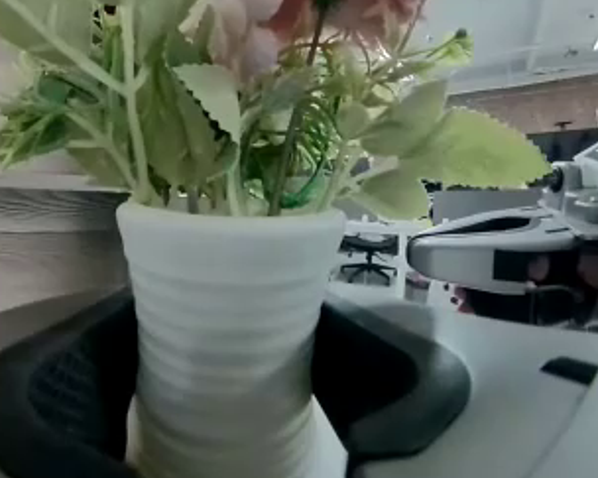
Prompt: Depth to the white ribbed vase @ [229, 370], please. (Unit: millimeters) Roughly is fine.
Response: The depth is 75 mm.

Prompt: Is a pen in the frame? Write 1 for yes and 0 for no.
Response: 0

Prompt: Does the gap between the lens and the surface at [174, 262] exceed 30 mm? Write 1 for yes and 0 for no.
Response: 1

